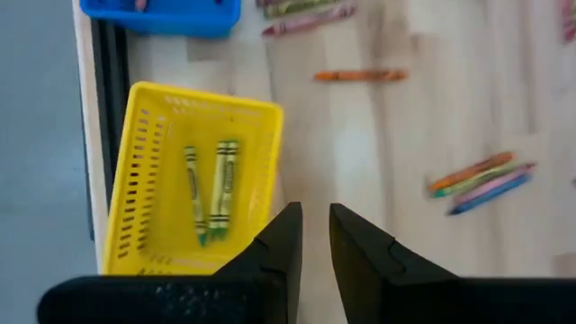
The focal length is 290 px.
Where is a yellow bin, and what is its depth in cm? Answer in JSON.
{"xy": [178, 118], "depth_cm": 26.0}
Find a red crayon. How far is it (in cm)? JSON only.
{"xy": [307, 22], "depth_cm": 27.7}
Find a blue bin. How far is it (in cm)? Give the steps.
Position in the image: (199, 18)
Endpoints: (106, 19), (238, 19)
Span in the image = 238 − 106 = 132 px
True span ≈ 9.7 cm
Distance = focal length × true span / span in the image = 290 × 9.7 / 132 = 21.3 cm
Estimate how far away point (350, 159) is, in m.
0.283
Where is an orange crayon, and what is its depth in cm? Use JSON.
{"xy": [502, 157], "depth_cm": 29.4}
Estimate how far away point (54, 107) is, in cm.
92.7
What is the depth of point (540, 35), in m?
0.302
